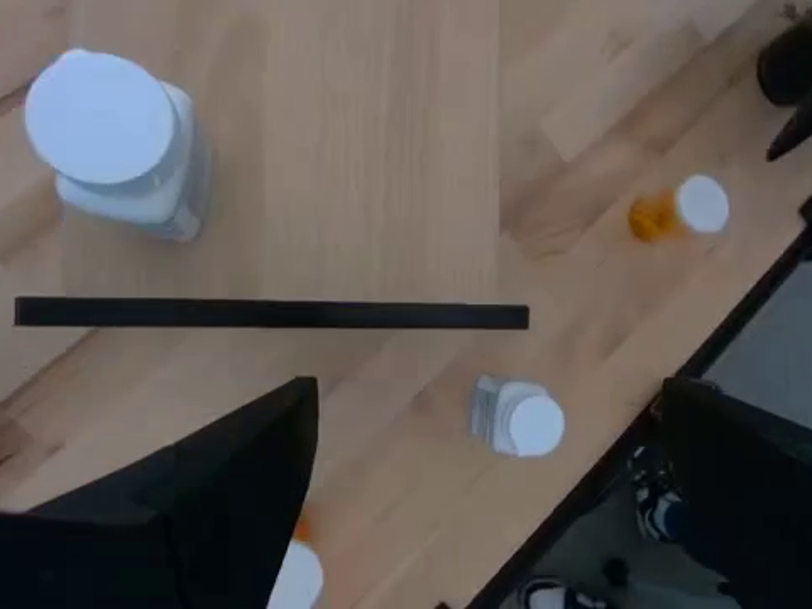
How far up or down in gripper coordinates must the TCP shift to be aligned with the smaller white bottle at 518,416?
down: 5.1 inches
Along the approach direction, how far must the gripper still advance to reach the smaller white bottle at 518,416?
about 8.4 inches
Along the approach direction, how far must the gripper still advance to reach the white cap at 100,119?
about 2.8 inches
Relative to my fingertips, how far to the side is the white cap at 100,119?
left: 4.4 inches
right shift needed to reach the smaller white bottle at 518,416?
yes
